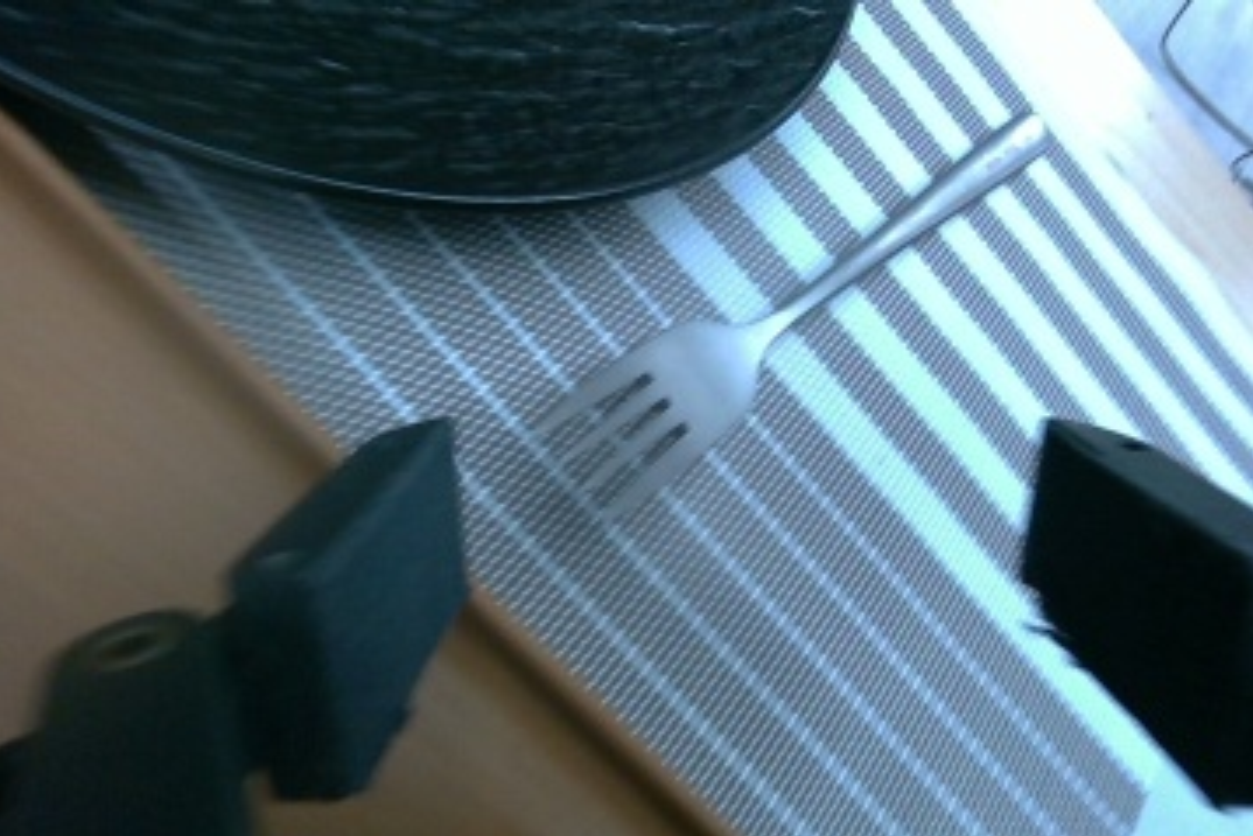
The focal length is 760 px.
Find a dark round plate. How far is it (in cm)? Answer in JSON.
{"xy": [425, 71], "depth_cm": 12.8}
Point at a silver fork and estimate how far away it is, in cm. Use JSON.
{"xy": [666, 404], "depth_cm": 14.4}
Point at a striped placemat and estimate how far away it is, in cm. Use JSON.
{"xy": [915, 575], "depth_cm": 16.0}
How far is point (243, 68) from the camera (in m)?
0.113
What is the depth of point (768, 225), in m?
0.167
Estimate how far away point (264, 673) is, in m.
0.063
